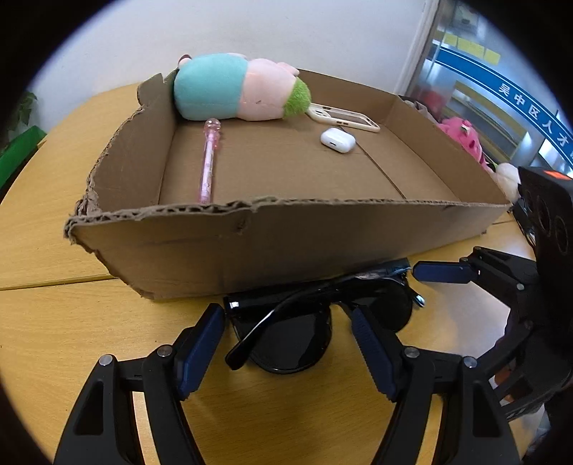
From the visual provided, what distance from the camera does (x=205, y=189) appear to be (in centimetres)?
16.2

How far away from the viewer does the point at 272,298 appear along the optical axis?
0.115 metres

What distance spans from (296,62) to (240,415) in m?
0.955

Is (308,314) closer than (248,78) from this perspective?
Yes

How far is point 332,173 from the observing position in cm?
22.9

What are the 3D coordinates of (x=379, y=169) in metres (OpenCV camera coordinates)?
(0.124, -0.105, 0.265)

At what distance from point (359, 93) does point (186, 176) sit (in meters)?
0.387

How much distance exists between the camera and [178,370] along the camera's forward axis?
6.3cm

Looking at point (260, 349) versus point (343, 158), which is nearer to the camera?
point (260, 349)

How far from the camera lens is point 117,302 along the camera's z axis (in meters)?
0.109

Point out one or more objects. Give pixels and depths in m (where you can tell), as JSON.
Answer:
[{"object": "yellow table", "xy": [53, 322]}, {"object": "phone case", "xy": [343, 118], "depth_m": 0.358}, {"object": "shallow cardboard box", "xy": [250, 243], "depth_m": 0.076}, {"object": "plush toy", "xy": [236, 85], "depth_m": 0.208}, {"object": "white earbud case", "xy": [337, 140], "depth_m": 0.258}, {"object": "pink pen", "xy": [210, 161], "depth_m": 0.183}]

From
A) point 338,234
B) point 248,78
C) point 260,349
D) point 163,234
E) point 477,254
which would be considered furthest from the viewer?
point 248,78

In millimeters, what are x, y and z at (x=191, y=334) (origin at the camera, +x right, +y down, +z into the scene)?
(-42, 38, 84)

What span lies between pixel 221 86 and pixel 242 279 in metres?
0.236

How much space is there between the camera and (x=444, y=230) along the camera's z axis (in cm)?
14.2

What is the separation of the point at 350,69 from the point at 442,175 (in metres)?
0.714

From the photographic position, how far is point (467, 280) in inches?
5.33

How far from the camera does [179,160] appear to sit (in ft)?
0.628
